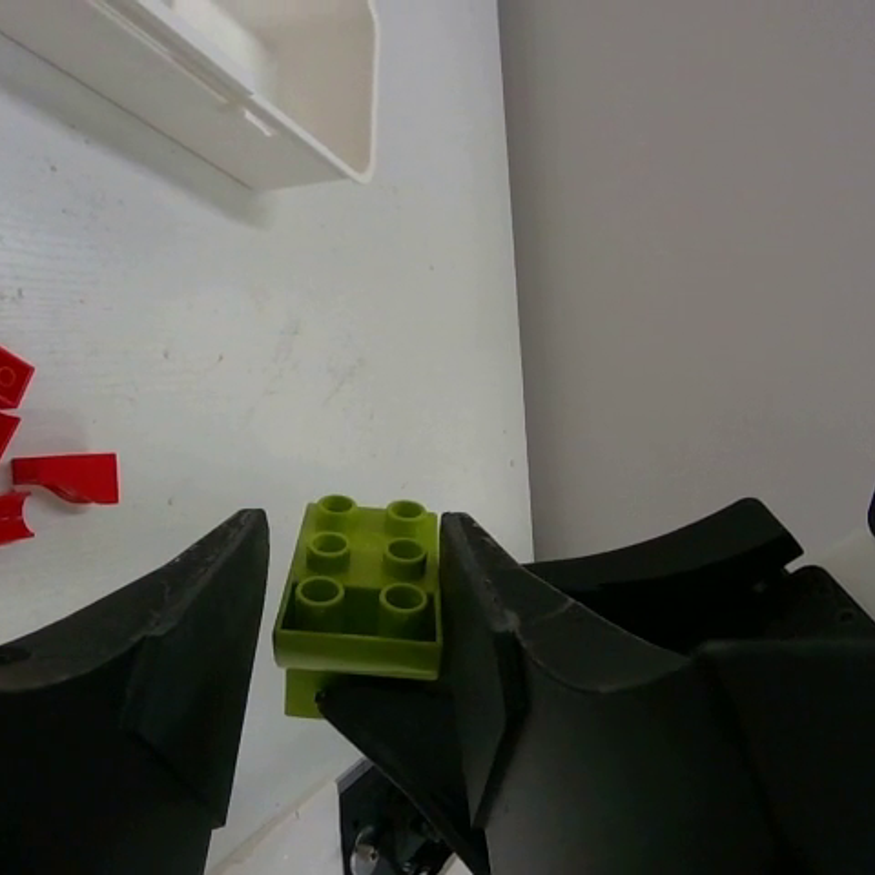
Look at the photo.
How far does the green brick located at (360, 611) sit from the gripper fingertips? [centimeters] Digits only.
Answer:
1.8
